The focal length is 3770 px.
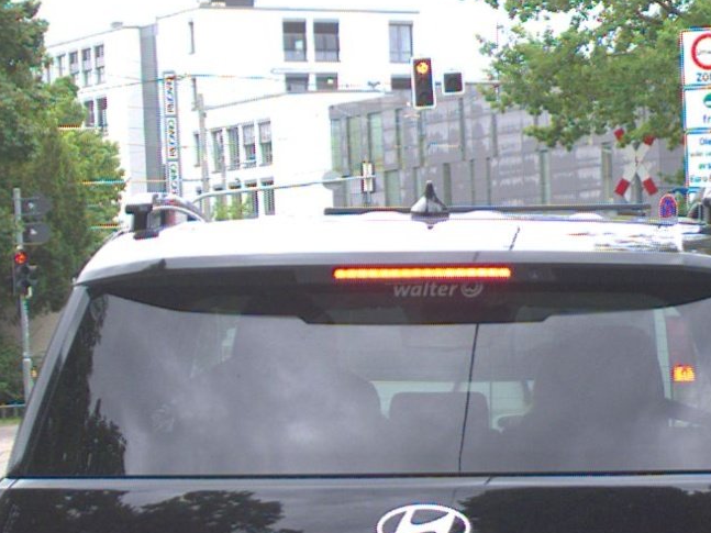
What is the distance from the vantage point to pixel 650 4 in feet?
208

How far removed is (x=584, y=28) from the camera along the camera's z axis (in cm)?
6624

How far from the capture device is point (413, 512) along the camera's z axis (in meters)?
6.65

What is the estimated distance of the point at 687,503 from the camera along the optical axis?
664 cm

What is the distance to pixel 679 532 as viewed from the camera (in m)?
6.62

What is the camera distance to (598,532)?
21.8ft

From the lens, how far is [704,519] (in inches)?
261
